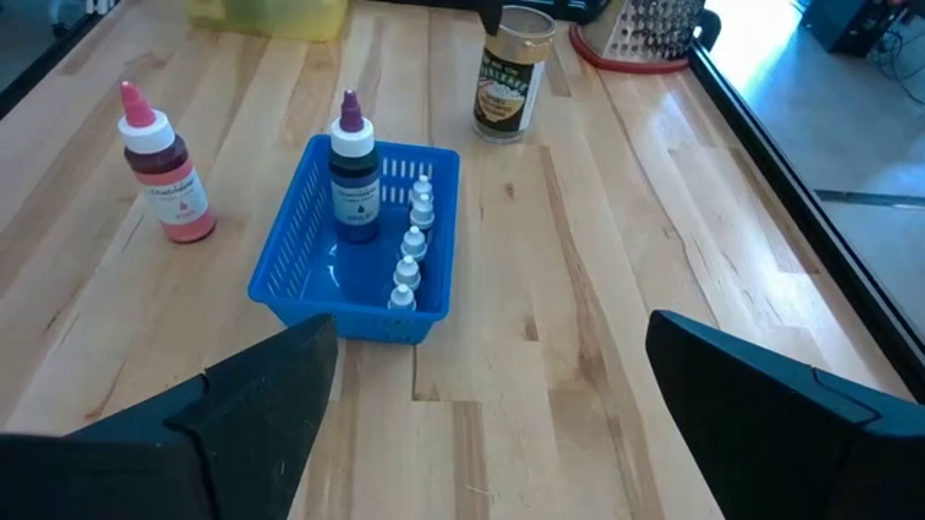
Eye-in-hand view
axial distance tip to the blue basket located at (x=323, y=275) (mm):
220
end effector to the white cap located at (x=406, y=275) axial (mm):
180
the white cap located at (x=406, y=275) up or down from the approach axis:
down
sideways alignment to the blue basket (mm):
110 to the left
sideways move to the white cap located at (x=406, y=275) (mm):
44 to the left
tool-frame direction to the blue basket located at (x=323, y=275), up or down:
down
